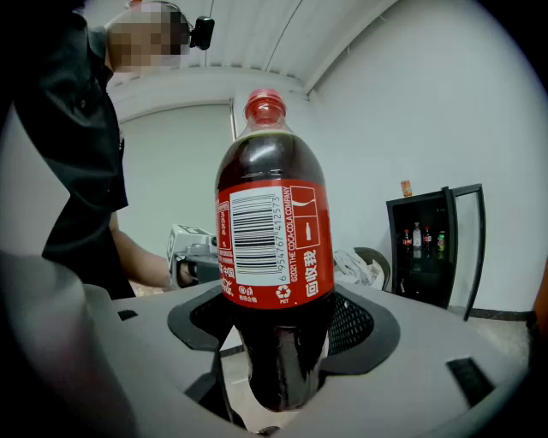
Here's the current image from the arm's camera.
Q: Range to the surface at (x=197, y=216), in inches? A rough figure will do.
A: approximately 39 in
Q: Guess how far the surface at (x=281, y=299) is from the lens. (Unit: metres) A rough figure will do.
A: approximately 0.07 m
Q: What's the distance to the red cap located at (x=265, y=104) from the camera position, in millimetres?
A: approximately 91 mm
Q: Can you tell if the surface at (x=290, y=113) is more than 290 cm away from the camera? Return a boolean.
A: false
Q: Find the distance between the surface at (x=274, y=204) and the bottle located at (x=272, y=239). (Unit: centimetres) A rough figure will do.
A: approximately 2 cm
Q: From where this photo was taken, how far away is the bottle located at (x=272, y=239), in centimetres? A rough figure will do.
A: approximately 7 cm
